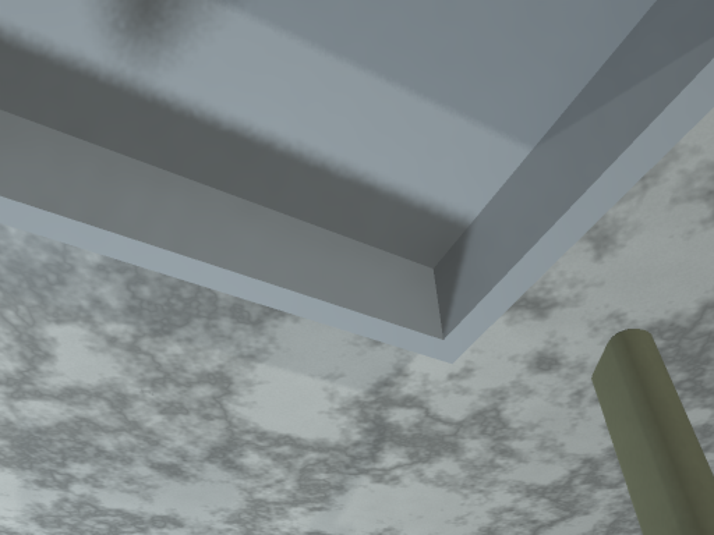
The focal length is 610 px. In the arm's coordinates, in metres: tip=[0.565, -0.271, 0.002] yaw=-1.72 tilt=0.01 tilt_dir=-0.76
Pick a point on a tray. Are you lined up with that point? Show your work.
Tray: pixel (343, 142)
Spot straight below the gripper: (289, 161)
Error right in the image ≈ 0.011 m
Error up in the image ≈ 0.005 m
Image right, in the arm's axes = (cos(yaw), sin(yaw)) = (cos(-1.72), sin(-1.72)) = (-0.149, -0.989)
Image up, in the arm's axes = (-sin(yaw), cos(yaw)) = (0.989, -0.149)
Move = error right × image right + error up × image up = 0.011 × (-0.149, -0.989) + 0.005 × (0.989, -0.149) = (0.003, -0.012) m
Goal = tip + move = (0.565, -0.271) + (0.003, -0.012) = (0.568, -0.283) m
Distance to move = √(0.003² + (-0.012)²) = 0.012 m
Lined up (within 0.02 m)? 0.012 < 0.02, so yes
